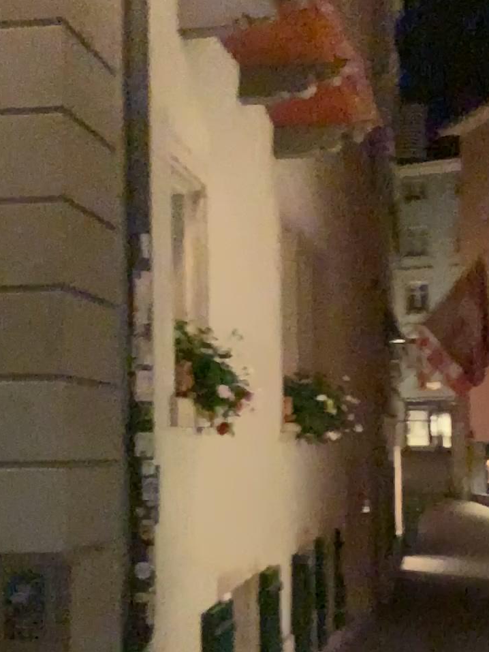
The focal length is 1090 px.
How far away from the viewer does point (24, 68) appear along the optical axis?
13.5 feet

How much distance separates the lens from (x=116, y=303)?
4.36 metres

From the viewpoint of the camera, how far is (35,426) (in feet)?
13.3

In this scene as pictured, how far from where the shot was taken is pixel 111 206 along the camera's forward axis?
4.39 meters

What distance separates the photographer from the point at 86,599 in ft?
13.3
